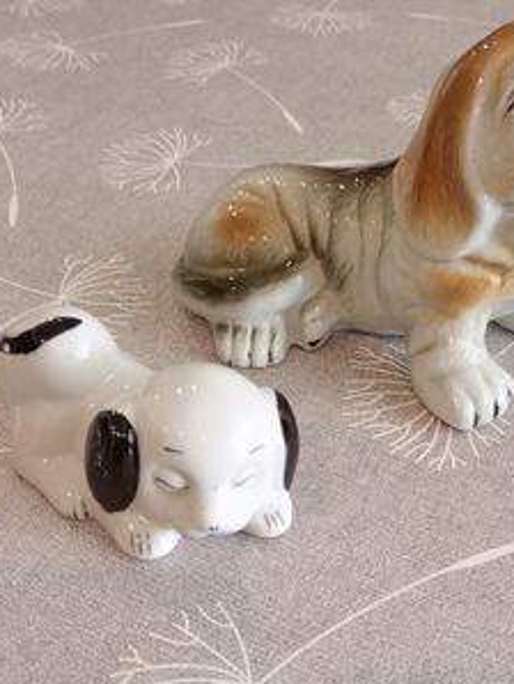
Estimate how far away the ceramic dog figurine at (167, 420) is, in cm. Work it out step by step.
Opposite edges: (0, 391), (291, 505)
True size: about 9.2 cm
Size in the image = sqrt((291 - 0)^2 + (505 - 391)^2) = 313 px
Focal length: about 870 px
Depth = focal length * true size / size in the image = 870 * 9.2 / 313 = 25.6 cm
